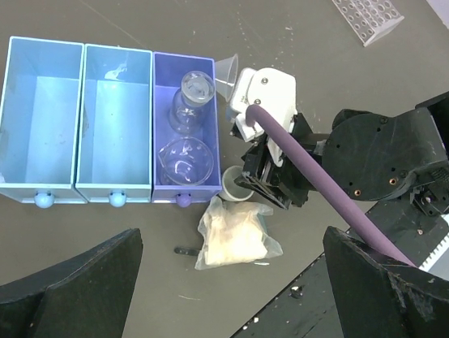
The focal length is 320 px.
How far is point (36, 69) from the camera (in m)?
0.38
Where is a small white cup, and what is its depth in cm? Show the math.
Location: (233, 192)
Edges: (236, 166), (236, 201)
Size in pixels = 201 - 166 = 35 px
True size ≈ 4.8 cm
Depth = focal length × true size / size in pixels = 320 × 4.8 / 35 = 43.9 cm
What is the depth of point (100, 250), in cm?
11.1
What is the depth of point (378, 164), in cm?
19.7
